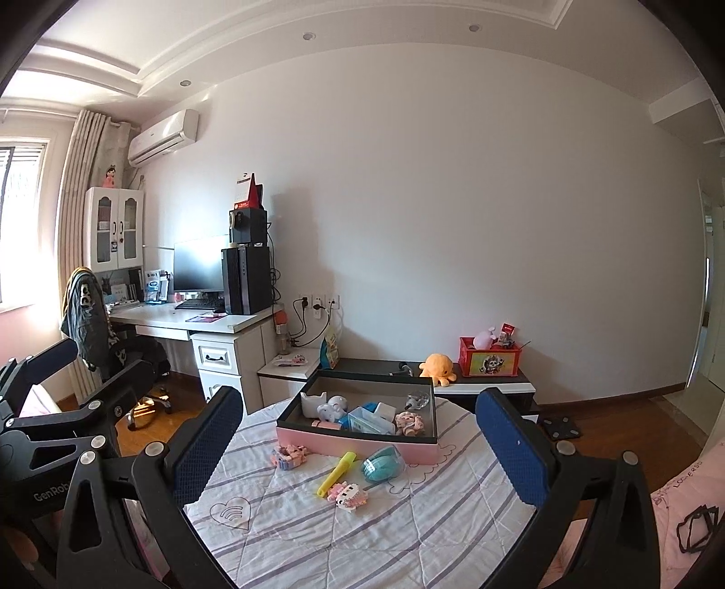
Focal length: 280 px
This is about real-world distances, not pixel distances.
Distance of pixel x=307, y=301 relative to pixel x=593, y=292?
about 1.91 m

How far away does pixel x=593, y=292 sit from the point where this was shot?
about 1.36 m

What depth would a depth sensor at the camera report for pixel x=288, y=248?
about 1.68 m

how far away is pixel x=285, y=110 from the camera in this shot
about 1.52 m

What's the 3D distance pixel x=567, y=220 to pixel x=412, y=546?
about 1.87 m

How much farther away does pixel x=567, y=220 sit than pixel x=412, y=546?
about 1.08 m

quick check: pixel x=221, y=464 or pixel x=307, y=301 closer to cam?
pixel x=221, y=464

